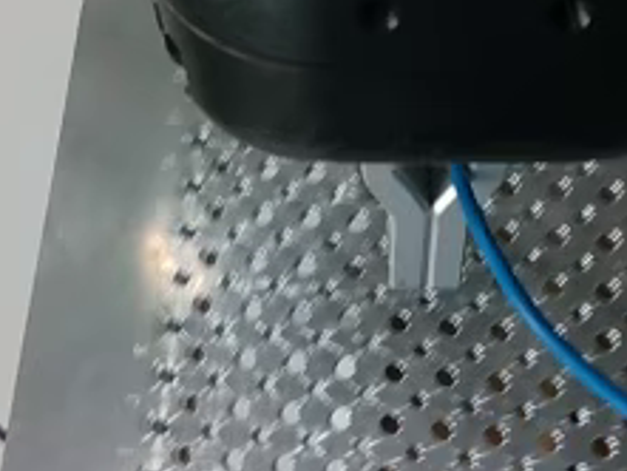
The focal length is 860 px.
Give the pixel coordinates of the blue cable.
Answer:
[574, 364]

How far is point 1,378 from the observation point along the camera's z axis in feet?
1.192

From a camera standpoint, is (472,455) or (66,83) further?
(66,83)

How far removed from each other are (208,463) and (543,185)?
173 mm

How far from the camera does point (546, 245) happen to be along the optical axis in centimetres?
34.2

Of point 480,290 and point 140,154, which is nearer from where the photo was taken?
point 480,290

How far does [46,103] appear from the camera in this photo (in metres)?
0.386

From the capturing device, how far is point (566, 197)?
345 mm

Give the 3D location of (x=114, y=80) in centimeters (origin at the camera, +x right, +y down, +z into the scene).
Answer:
(-8.7, -6.8, 38.0)

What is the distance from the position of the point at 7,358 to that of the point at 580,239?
0.239m

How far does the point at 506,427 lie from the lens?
0.330 metres

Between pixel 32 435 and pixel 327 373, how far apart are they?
0.121 metres

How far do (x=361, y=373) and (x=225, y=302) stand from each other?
0.063 m

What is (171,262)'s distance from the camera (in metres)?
0.361

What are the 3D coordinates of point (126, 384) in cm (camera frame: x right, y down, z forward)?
(-7.5, 6.0, 35.3)

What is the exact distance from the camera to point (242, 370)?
13.72 inches

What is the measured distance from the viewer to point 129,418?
35.0cm

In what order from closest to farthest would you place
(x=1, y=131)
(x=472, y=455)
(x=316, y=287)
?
(x=472, y=455), (x=316, y=287), (x=1, y=131)
